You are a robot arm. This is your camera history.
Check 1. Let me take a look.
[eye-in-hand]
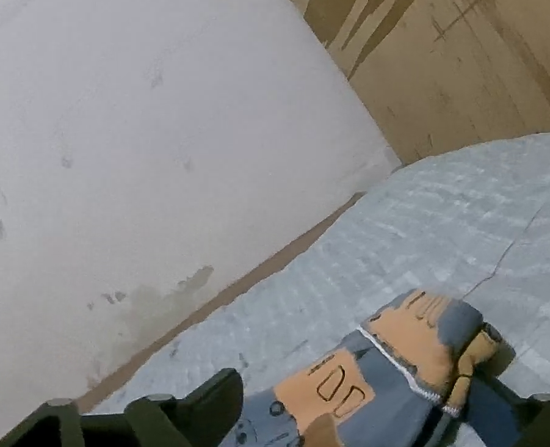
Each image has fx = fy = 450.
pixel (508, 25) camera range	0.6 m.
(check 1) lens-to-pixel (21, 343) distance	1.6 m.
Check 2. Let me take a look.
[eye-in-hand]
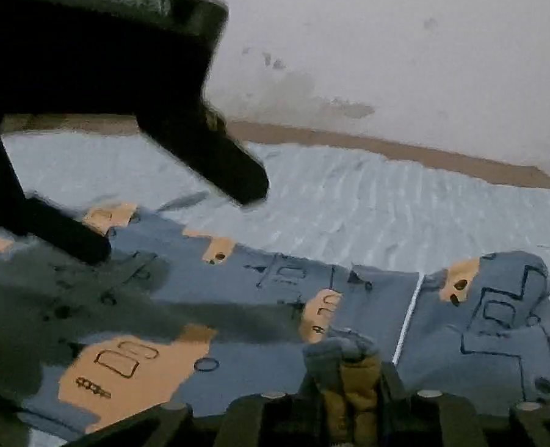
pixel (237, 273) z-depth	0.3 m.
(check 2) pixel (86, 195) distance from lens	0.4 m.
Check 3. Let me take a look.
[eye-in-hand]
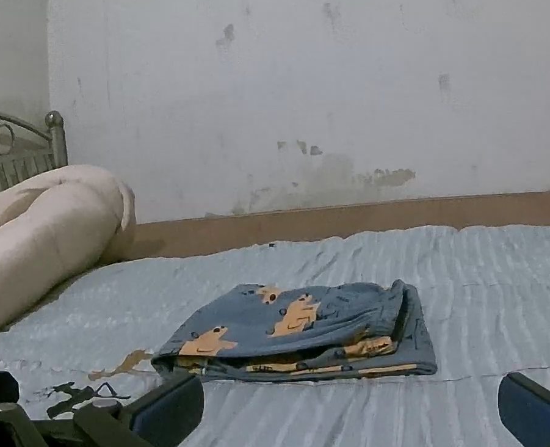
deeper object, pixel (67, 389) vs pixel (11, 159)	Pixel (11, 159).
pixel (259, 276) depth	0.7 m.
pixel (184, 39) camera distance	1.8 m.
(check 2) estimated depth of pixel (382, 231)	0.4 m.
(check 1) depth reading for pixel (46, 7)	1.5 m.
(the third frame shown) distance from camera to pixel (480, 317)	0.4 m.
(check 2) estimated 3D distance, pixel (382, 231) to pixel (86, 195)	0.3 m.
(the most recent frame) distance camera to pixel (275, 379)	0.4 m.
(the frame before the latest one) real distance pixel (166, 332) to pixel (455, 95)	1.4 m.
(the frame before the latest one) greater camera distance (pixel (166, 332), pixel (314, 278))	Pixel (314, 278).
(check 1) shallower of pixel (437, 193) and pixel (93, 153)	Pixel (437, 193).
